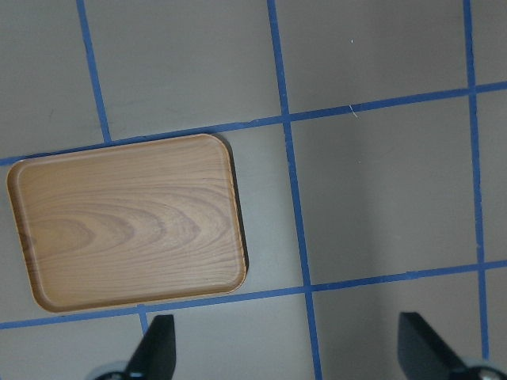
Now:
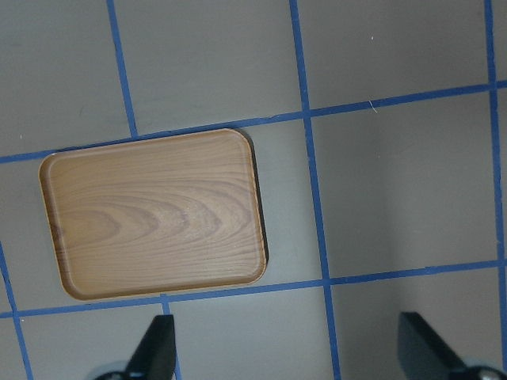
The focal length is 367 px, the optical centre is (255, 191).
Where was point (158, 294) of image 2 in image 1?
[135, 305]
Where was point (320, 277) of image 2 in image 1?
[301, 284]
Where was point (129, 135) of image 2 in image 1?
[102, 141]
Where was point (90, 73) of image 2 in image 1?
[60, 75]
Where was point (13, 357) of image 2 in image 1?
out of view
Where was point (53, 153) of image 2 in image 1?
[21, 159]
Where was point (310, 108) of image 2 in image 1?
[290, 112]
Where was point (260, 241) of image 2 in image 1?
[239, 248]
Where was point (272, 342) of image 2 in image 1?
[253, 351]
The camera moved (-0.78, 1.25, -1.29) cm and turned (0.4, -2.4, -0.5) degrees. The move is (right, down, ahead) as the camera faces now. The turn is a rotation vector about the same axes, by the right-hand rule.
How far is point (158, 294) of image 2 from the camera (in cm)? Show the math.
Match in image 1: (135, 305)
Lens distortion: small
Corrected for the turn = (135, 305) rotated by (-0.4, 2.4, 0.5) degrees = (151, 305)
Parallax in y = 305 − 294 = 11 px
Pixels from centre = 305 − 191 = 114 px
Depth = (focal length × move down − pixels from centre × move ahead) ÷ parallax = (367 × 1.25 − 114 × (-1.29)) ÷ 11 = (458.75 − (-147.06)) ÷ 11 = 605.81 ÷ 11 = 55.1 cm
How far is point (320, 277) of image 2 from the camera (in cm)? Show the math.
Match in image 1: (301, 284)
Lens distortion: small
Corrected for the turn = (301, 284) rotated by (-0.4, 2.4, 0.5) degrees = (316, 288)
Parallax in y = 288 − 277 = 11 px
Pixels from centre = 288 − 191 = 97 px
Depth = (focal length × move down − pixels from centre × move ahead) ÷ parallax = (367 × 1.25 − 97 × (-1.29)) ÷ 11 = (458.75 − (-125.13)) ÷ 11 = 583.88 ÷ 11 = 53.1 cm
